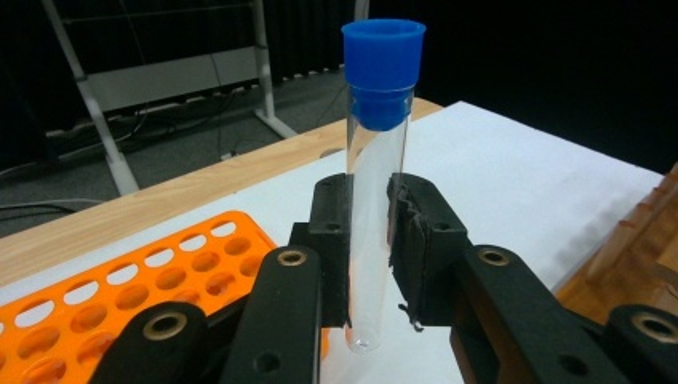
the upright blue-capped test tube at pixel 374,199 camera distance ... 0.074 meters.
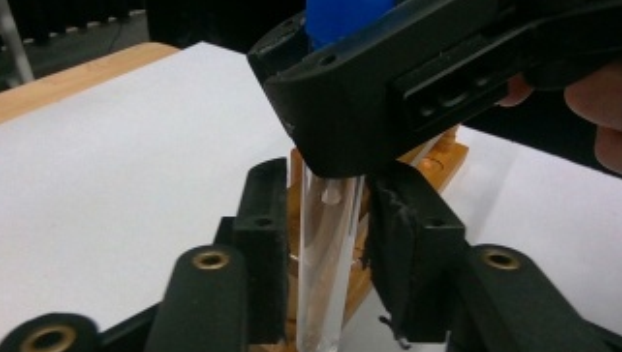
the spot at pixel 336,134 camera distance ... 0.067 meters.
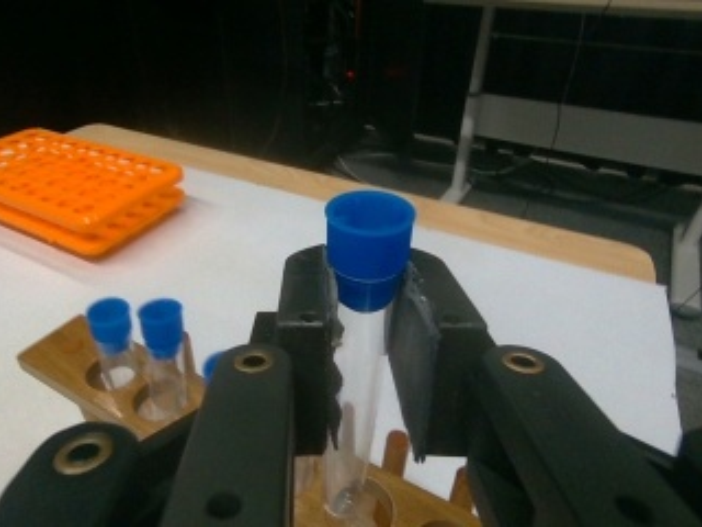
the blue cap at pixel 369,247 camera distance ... 0.074 meters.
